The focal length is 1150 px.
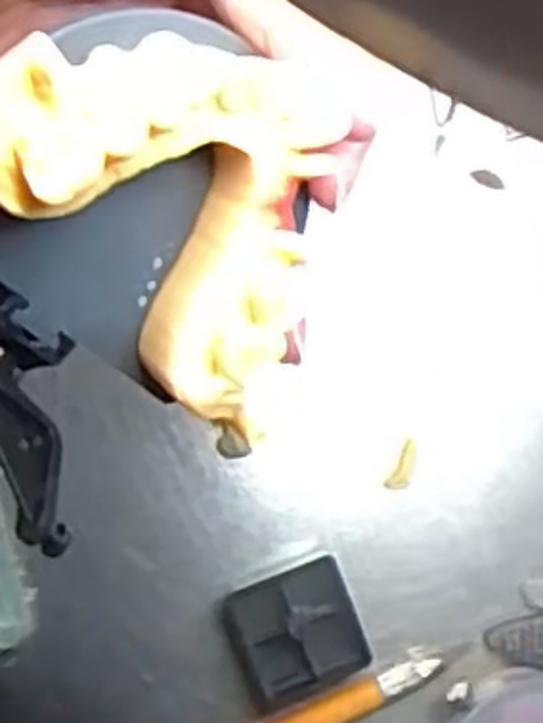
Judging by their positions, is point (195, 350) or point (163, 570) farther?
point (163, 570)

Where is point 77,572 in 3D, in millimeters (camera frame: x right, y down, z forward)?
(-59, 64, 356)

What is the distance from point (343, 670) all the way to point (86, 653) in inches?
3.03

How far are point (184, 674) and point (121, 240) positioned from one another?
0.633 feet

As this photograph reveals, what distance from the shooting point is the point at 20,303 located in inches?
7.76

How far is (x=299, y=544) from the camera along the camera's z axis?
360 millimetres

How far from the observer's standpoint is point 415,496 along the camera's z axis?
0.365 metres

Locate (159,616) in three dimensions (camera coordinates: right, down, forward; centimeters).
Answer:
(-3.4, 7.7, 35.8)

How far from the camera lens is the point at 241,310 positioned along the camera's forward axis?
0.655 feet

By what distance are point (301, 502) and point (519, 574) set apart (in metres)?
0.071

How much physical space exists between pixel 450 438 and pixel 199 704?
0.363ft

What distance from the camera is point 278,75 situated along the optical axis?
18.1 cm

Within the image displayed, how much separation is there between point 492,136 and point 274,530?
143 mm

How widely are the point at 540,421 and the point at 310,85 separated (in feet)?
0.695

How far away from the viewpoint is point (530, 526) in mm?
367

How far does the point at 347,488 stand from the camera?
1.189 ft

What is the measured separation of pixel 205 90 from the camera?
17.9cm

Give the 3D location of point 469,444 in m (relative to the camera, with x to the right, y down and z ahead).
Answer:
(0.062, 0.026, 0.368)

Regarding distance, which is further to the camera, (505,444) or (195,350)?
(505,444)

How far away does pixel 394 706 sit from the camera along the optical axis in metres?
0.356
